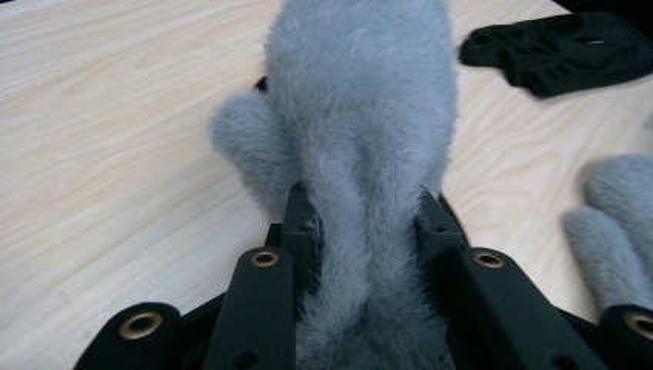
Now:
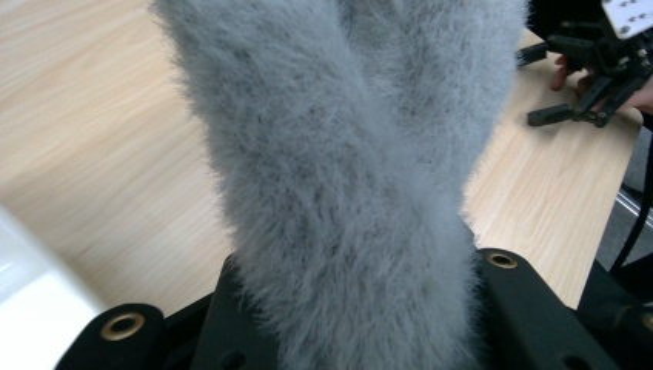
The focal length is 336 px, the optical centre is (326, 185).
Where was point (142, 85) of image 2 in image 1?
[137, 123]
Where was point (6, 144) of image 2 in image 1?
out of view
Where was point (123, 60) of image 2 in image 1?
[121, 88]
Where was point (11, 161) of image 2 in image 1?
out of view
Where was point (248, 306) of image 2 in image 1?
on the gripper
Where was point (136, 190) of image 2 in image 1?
[82, 286]
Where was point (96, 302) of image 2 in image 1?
out of view
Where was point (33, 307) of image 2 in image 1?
out of view
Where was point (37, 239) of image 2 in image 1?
out of view
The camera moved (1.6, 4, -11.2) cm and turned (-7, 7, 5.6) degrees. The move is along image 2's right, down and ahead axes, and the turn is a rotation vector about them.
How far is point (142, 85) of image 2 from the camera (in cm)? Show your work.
Same point in image 1: (137, 123)
Lens distortion: small
Corrected for the turn = (137, 123) rotated by (7, -7, -5.6) degrees = (64, 95)
Parallax in x = 64 - 142 = -78 px
Pixels from centre = 64 - 326 = -262 px
Depth = (focal length · move right - pixels from centre · move ahead) / parallax = (336 · 1.6 - (-262) · (-11.2)) / (-78) = (537.6 - 2934.4) / (-78) = -2396.8 / (-78) = 30.7 cm
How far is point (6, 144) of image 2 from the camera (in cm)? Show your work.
Same point in image 1: out of view, so can't triangulate
Estimated depth ≈ 26.1 cm
